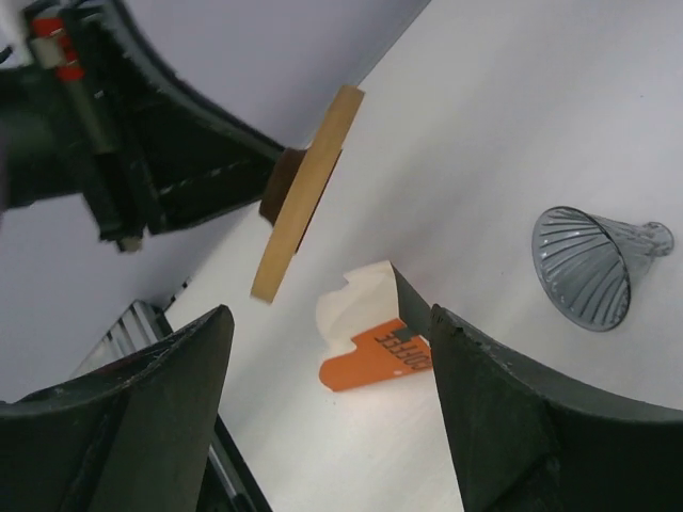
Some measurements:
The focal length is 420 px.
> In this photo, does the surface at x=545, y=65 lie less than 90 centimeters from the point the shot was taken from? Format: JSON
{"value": true}
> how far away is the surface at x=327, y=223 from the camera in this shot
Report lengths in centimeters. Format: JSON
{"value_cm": 55.0}
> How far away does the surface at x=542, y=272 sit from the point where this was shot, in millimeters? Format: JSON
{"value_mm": 399}
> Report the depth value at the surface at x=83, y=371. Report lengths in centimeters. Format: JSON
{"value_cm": 68.8}
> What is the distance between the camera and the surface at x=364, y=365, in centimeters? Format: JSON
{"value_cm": 39.1}
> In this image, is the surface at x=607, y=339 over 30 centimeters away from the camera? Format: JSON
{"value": true}
